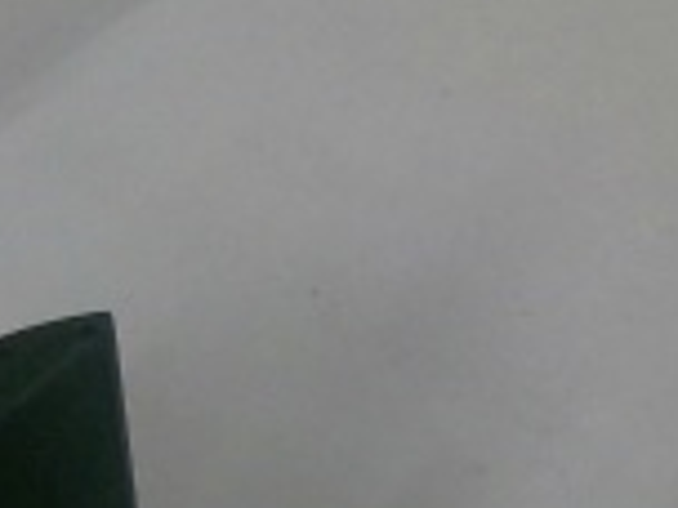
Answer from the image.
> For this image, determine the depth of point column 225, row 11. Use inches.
approx. 7.9 inches
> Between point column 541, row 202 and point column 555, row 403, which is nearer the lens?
point column 555, row 403
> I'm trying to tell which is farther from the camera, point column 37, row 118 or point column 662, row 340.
point column 37, row 118
